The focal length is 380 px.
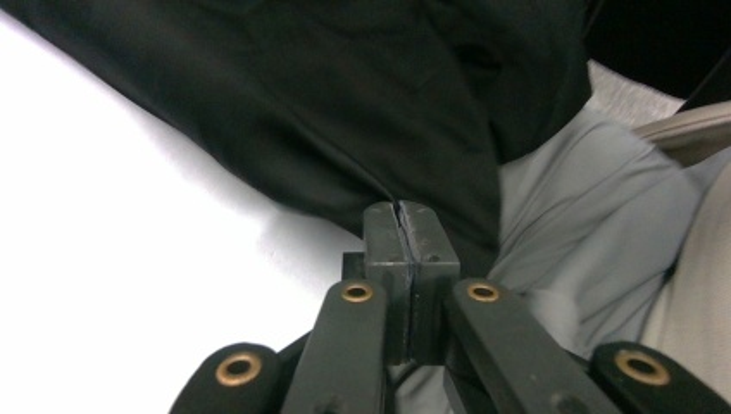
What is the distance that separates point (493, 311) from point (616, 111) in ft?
4.66

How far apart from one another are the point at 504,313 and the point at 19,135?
0.19 m

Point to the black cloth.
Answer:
[345, 104]

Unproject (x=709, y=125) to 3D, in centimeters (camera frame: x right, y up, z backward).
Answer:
(24.9, 5.9, -26.8)

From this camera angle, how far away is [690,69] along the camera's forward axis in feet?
3.47

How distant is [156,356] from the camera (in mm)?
124

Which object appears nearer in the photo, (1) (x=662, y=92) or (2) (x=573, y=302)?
(2) (x=573, y=302)

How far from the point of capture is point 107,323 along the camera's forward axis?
0.411 ft

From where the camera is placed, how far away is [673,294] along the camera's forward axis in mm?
185

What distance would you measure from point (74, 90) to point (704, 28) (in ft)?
4.39

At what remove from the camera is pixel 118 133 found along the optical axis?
15.8 cm

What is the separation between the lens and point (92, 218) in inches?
5.51

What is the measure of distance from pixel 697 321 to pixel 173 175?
0.784ft

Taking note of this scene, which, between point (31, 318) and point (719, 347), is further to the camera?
point (719, 347)

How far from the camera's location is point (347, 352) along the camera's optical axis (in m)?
0.06

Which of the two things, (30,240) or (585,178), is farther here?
(585,178)

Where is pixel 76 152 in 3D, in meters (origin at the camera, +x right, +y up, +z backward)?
(-0.117, 0.022, -0.150)

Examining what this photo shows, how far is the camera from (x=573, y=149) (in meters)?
0.27
